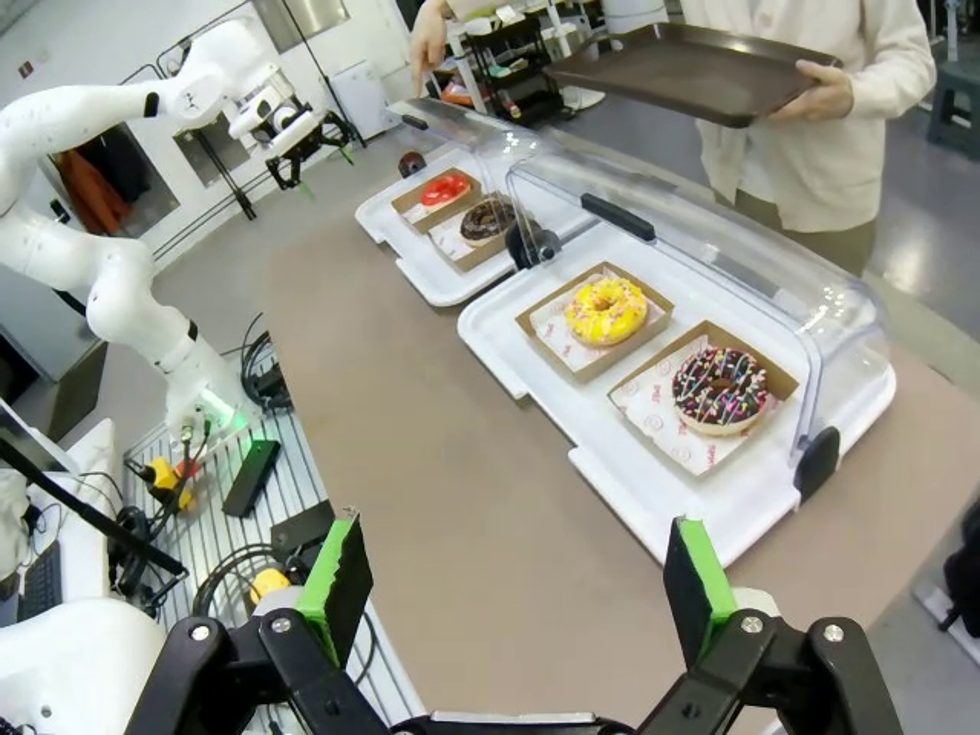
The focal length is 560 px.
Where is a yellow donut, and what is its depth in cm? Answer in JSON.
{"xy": [607, 310], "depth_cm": 61.9}
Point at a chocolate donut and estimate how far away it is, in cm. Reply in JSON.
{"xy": [481, 222], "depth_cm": 84.2}
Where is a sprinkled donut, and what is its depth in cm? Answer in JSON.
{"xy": [720, 383], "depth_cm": 49.5}
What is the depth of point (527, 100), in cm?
292.9
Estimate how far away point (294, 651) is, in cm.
8.5
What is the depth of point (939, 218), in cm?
165.9
